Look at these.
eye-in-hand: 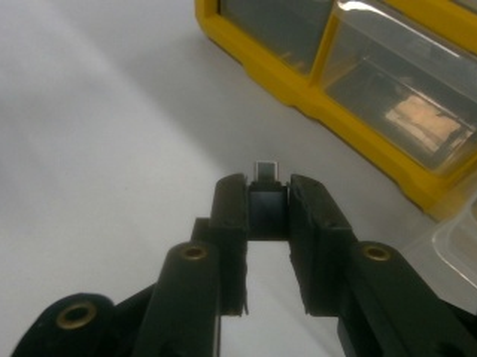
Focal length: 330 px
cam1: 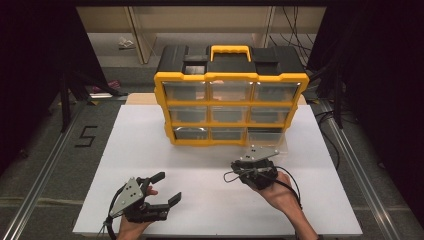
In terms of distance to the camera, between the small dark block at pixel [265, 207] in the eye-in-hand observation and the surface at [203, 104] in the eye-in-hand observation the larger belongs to the surface at [203, 104] in the eye-in-hand observation.
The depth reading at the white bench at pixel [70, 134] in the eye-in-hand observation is 0.25 m.
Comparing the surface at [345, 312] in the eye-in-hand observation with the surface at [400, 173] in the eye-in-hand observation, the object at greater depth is the surface at [400, 173] in the eye-in-hand observation.
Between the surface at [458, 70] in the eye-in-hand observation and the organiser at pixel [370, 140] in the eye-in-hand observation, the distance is 0.08 m.
